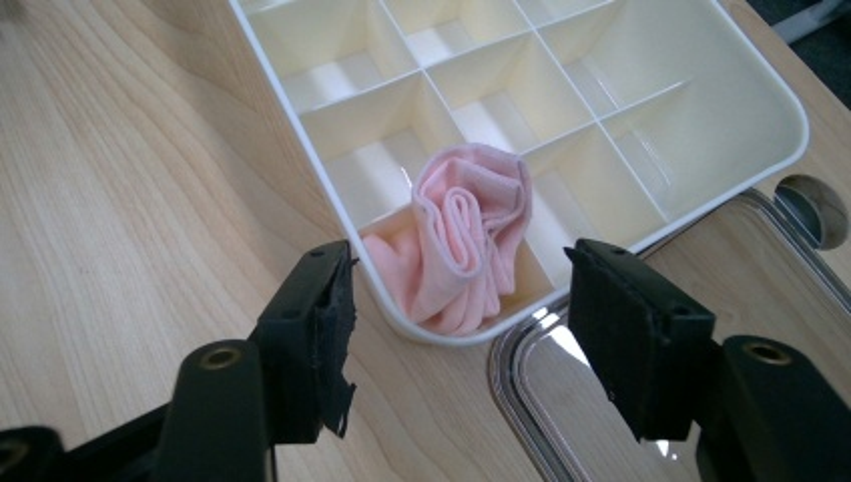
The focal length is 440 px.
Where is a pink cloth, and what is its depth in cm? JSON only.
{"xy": [444, 262], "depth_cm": 15.6}
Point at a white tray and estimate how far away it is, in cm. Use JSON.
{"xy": [625, 89], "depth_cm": 25.8}
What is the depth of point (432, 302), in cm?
16.5
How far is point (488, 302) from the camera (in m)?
0.171
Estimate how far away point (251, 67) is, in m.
0.246
